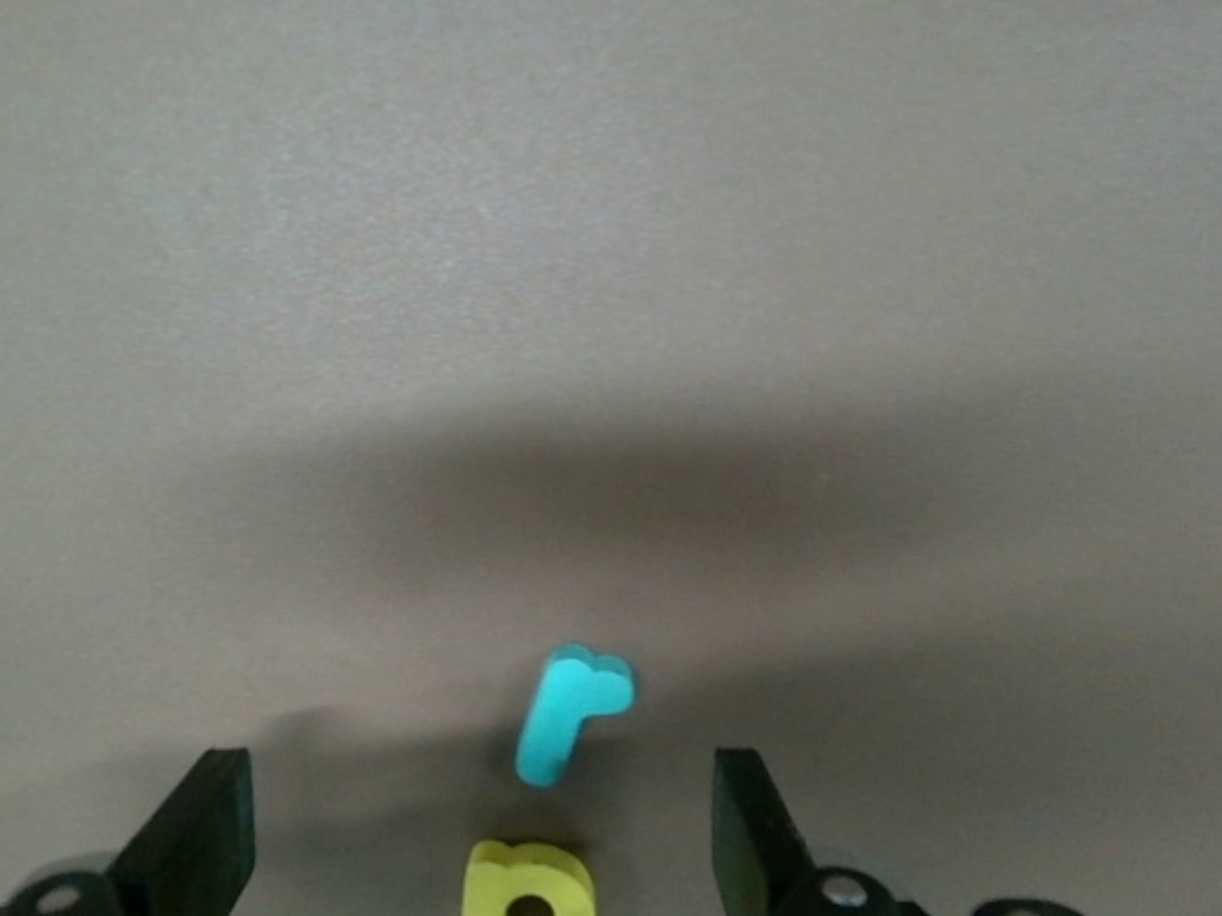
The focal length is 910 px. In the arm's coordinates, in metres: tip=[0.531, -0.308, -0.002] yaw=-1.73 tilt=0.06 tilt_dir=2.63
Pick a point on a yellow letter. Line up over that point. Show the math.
Yellow letter: at (503, 875)
Where the gripper would land: (487, 752)
Offset right in the picture ~ 0.003 m
Offset up in the picture ~ -0.021 m
Picture right, in the arm's axes = (cos(yaw), sin(yaw)) = (cos(-1.73), sin(-1.73)) = (-0.159, -0.987)
Picture up, in the arm's axes = (-sin(yaw), cos(yaw)) = (0.987, -0.159)
Move = offset right * picture right + offset up * picture up = 0.003 * (-0.159, -0.987) + (-0.021) * (0.987, -0.159) = (-0.021, 0.000) m
Target = tip + move = (0.531, -0.308) + (-0.021, 0.000) = (0.510, -0.308) m
Length of the move = sqrt((-0.021)**2 + 0.000**2) = 0.021 m
Lined up before the move (within 0.02 m)? 0.021 >= 0.02, so no
